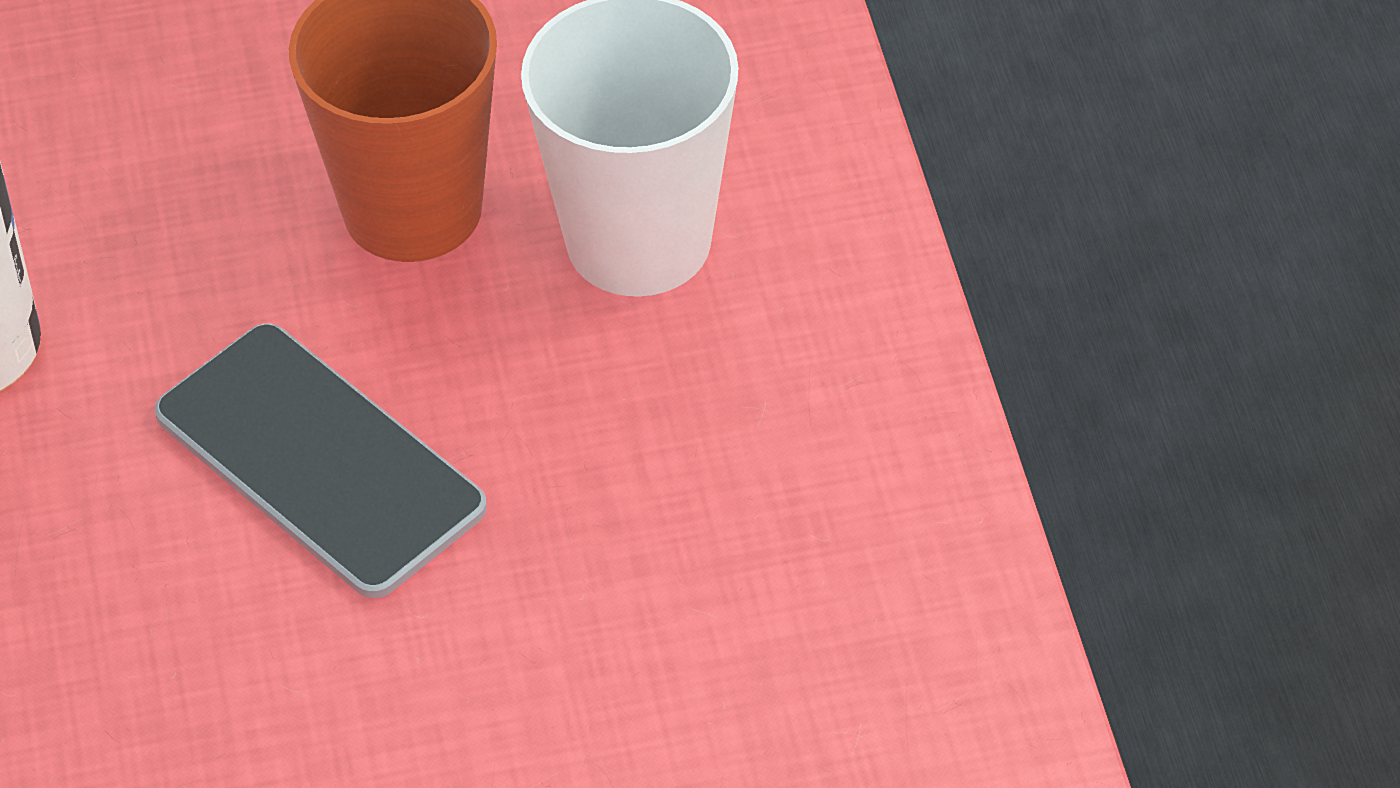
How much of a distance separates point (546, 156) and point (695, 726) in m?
0.25

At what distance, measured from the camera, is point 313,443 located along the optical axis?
1672 millimetres

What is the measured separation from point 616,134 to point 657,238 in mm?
70

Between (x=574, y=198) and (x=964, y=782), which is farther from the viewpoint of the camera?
(x=574, y=198)

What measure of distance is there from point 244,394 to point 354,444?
56 millimetres

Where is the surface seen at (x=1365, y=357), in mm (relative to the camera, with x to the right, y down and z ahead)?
(484, -27, 2892)

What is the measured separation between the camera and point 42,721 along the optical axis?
5.246 ft

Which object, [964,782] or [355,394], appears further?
[355,394]

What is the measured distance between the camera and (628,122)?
68.35 inches

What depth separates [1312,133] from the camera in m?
3.03

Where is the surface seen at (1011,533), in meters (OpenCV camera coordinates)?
(0.129, 0.058, 1.645)

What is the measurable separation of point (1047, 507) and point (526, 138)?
3.595ft

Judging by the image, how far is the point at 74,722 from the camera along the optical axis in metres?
1.60

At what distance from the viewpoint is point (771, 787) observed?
61.88 inches

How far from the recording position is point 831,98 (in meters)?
1.80

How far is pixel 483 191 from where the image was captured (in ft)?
5.75
